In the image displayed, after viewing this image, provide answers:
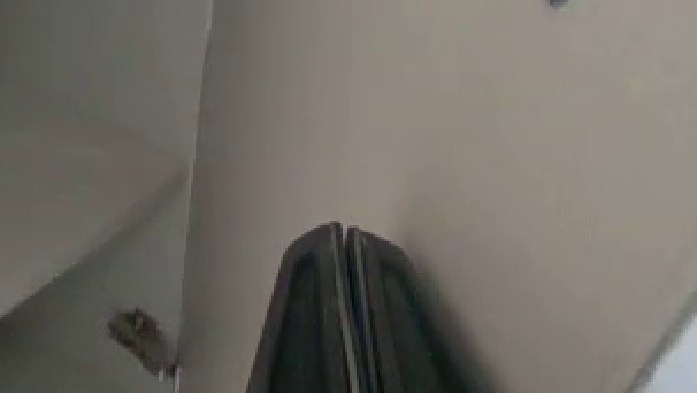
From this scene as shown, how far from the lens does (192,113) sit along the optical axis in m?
0.489

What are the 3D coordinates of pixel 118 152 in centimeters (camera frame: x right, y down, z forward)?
(-15.4, -2.9, 50.0)

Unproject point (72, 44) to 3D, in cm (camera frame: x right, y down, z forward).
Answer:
(-18.4, -10.1, 50.3)

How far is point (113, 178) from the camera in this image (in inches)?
18.69

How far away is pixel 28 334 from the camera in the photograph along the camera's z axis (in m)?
0.679

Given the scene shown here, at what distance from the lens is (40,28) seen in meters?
0.508

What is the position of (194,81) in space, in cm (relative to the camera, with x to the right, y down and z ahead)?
(-9.7, -7.1, 47.7)

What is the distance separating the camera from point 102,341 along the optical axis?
63.2cm

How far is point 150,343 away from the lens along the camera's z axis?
1.938 ft

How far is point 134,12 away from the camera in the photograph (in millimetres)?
472

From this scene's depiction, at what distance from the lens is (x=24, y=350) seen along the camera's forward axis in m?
0.678

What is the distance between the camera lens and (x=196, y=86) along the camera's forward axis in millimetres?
479
